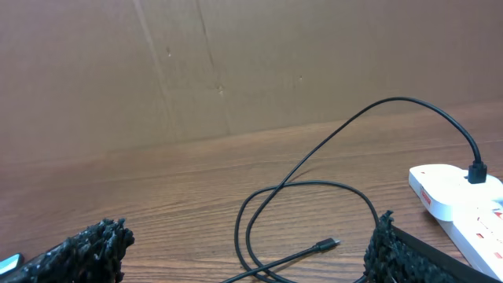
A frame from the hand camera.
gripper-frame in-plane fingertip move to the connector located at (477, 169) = Right 23.0 cm and down 6.2 cm.
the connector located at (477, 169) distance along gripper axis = 15.1 cm.
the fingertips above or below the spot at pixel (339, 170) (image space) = Below.
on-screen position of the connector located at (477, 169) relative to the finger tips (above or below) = Above.
